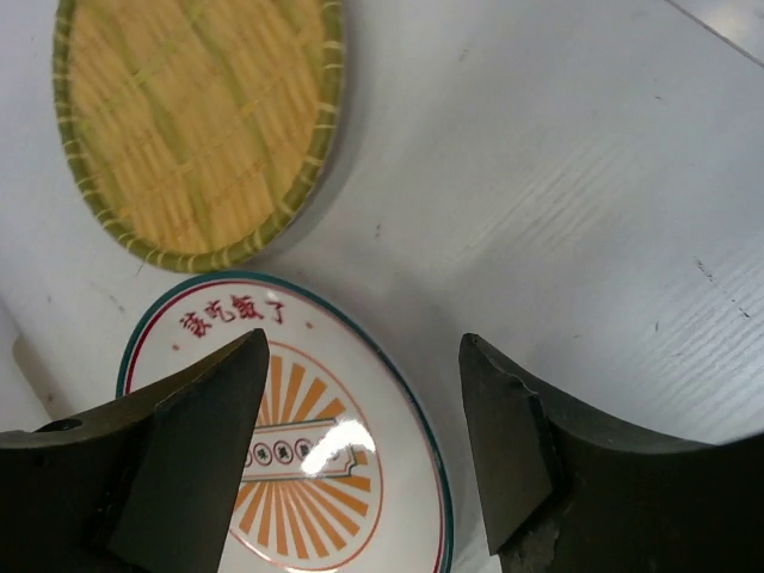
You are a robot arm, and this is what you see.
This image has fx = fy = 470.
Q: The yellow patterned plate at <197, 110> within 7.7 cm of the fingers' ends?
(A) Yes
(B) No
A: B
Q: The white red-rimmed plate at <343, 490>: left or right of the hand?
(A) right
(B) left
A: B
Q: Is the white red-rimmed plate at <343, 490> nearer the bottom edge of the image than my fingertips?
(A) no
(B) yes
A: B
